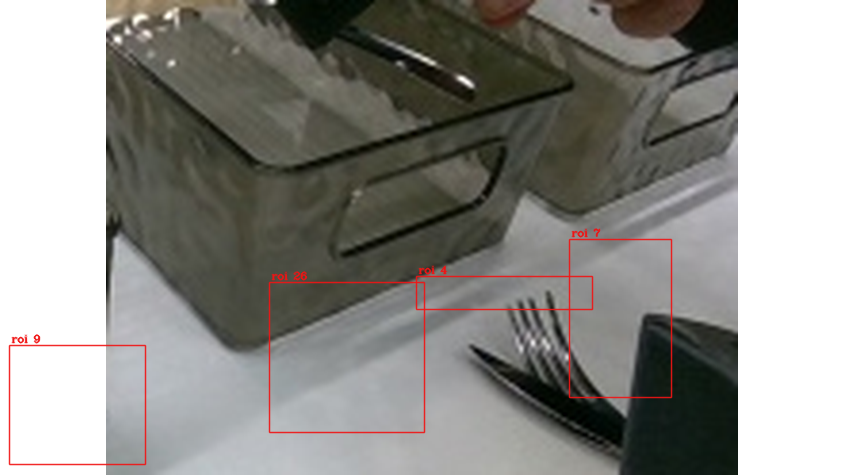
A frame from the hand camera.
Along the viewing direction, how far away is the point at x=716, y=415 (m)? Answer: 0.089
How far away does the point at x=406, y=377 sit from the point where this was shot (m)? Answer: 0.296
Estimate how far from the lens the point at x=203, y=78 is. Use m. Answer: 0.435
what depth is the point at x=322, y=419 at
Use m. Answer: 0.270
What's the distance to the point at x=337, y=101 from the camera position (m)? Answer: 0.435
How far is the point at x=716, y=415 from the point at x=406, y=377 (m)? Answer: 0.213
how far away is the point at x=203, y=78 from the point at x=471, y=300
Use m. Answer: 0.197
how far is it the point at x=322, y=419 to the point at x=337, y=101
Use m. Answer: 0.211
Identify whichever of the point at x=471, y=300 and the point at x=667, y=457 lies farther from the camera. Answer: point at x=471, y=300
